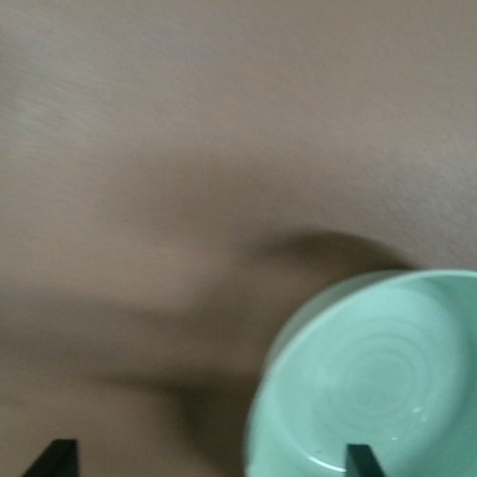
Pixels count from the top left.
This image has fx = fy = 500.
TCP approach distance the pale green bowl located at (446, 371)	4.9 cm
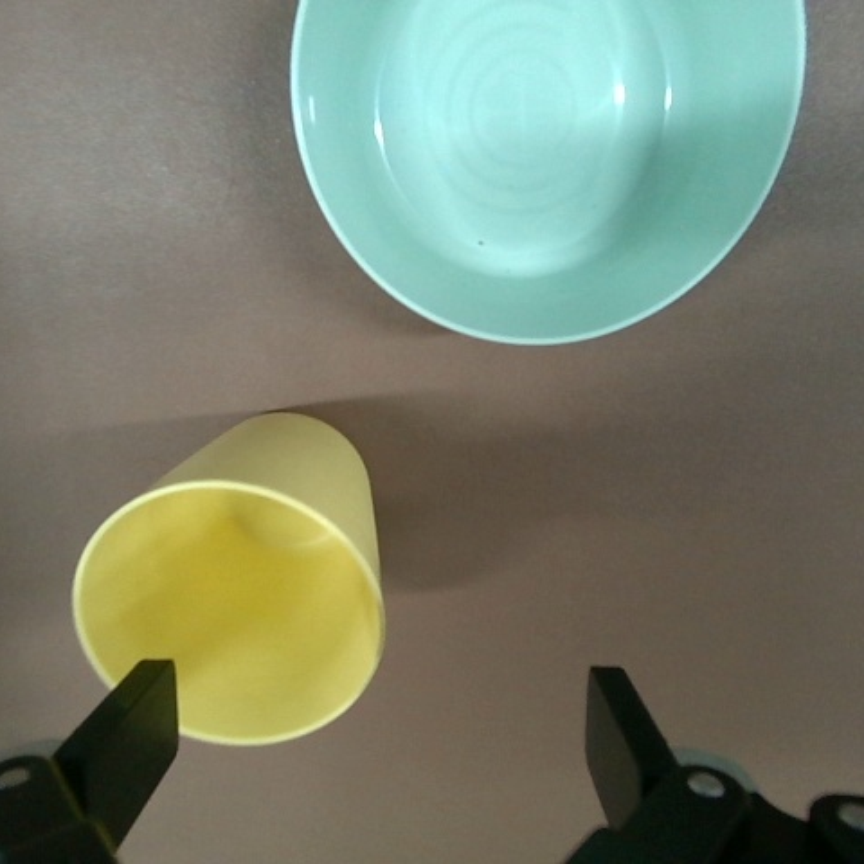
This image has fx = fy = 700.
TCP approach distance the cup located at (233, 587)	6.7 cm
